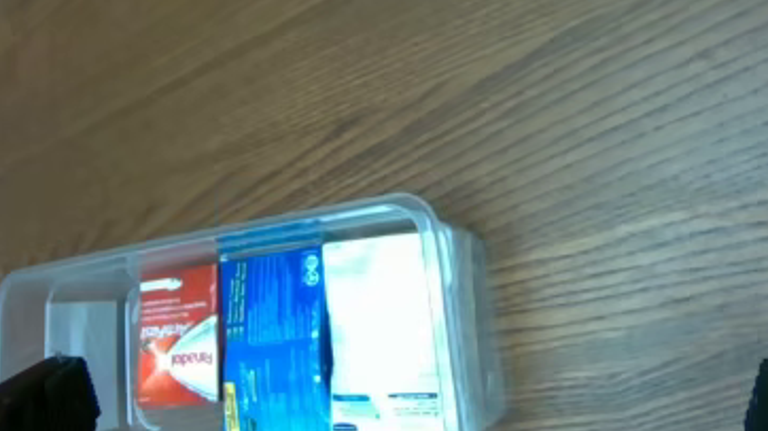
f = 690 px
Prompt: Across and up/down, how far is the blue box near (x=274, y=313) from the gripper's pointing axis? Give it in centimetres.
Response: You'd move 8.6 centimetres left and 19.9 centimetres down.

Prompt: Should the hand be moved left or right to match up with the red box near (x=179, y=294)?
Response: Left, no doubt.

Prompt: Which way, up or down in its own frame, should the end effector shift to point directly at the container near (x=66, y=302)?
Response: You'd move down.

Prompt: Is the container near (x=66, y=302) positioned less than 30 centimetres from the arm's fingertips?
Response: no

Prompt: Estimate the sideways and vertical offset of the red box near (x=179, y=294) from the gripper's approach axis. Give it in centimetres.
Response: It's 15.9 centimetres left and 21.3 centimetres down in the gripper's frame.

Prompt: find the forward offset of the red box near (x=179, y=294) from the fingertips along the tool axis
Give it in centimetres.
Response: 30.7 centimetres.

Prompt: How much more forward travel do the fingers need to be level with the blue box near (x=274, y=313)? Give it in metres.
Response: Around 0.269 metres to go.

